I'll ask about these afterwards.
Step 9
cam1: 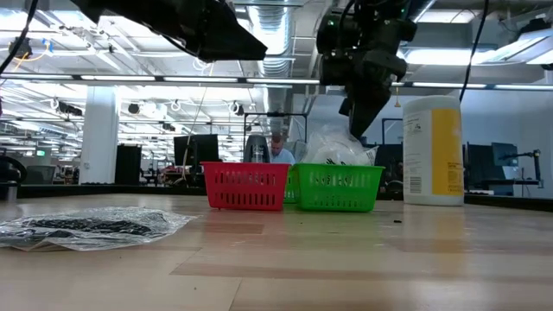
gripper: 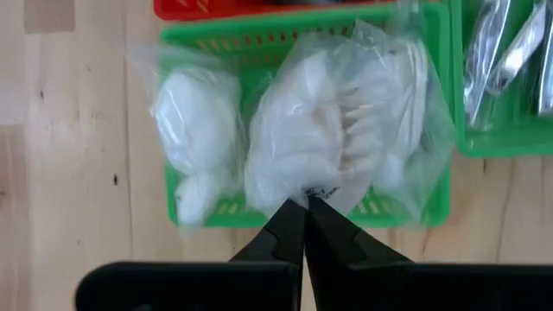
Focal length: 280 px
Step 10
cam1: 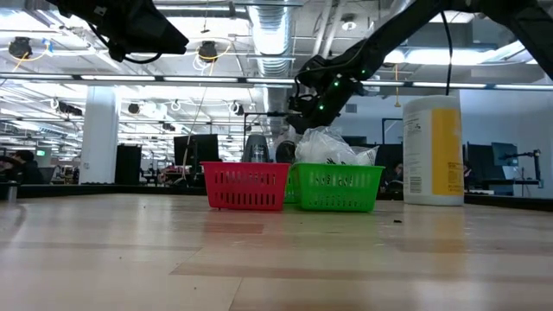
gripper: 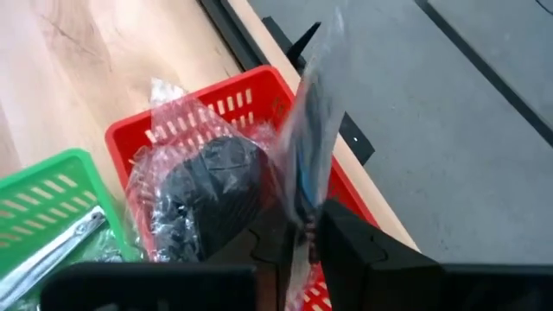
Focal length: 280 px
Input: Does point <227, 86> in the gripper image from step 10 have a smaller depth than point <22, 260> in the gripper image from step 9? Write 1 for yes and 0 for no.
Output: 1
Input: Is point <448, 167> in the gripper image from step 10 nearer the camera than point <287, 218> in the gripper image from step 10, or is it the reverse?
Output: Point <287, 218> in the gripper image from step 10
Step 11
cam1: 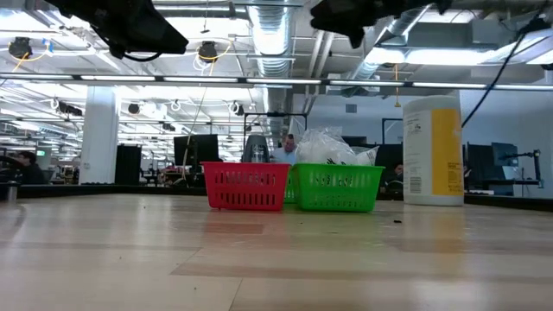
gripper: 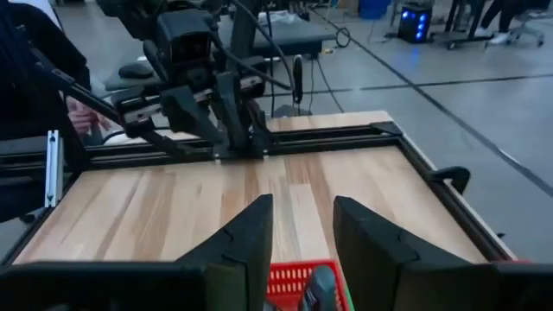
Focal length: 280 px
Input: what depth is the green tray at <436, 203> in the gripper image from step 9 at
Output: 142 millimeters
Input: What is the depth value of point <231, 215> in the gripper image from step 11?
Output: 502 millimeters
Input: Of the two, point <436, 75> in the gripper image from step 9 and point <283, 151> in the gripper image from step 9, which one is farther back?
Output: Point <436, 75> in the gripper image from step 9
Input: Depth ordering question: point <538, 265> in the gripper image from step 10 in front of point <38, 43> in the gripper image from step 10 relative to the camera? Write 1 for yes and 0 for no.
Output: 1
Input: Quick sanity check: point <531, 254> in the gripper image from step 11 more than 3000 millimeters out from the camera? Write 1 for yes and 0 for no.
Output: 0
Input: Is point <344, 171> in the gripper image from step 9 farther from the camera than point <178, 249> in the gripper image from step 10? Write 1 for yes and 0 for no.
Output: 0
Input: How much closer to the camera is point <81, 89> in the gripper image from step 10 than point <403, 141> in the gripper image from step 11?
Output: 413 millimeters
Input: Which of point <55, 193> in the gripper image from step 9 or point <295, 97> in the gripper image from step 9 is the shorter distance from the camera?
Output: Point <295, 97> in the gripper image from step 9
